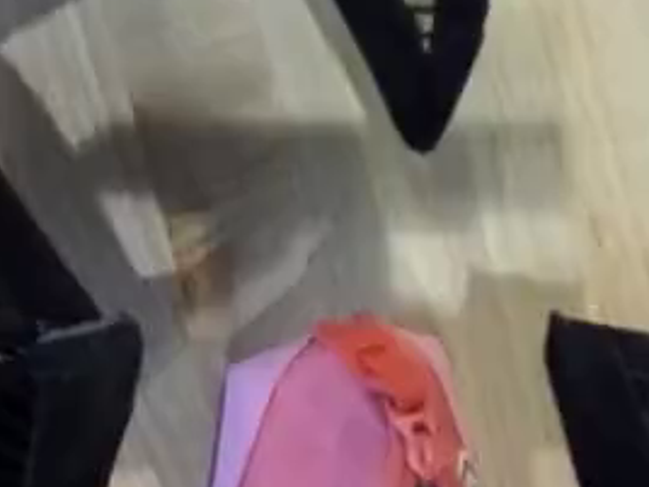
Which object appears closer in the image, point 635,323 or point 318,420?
point 318,420

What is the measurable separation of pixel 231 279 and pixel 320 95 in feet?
0.23

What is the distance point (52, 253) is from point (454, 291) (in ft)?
0.48

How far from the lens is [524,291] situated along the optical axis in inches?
12.29

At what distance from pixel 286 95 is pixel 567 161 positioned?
0.10 m

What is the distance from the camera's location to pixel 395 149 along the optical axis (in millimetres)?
303

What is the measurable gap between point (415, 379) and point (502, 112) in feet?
0.39

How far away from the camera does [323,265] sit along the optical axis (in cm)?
30.3

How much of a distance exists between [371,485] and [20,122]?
163 mm

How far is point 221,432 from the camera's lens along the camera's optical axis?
29.3cm

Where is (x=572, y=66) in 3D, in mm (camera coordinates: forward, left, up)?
(308, -86, 61)

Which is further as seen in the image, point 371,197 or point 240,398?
point 371,197

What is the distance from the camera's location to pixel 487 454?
315 mm

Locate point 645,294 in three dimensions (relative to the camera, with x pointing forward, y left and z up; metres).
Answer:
(0.317, -0.116, -0.018)

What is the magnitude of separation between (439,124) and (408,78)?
0.01 m

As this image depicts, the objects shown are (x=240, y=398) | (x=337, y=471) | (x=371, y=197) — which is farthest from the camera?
(x=371, y=197)

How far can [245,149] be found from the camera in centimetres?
29.8

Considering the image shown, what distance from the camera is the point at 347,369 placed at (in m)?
0.24

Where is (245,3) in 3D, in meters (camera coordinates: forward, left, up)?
(0.294, 0.026, 0.078)

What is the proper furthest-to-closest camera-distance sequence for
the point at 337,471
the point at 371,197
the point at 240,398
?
the point at 371,197
the point at 240,398
the point at 337,471

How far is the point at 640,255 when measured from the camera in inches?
12.43

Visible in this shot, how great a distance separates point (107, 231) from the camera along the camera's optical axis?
0.29 m
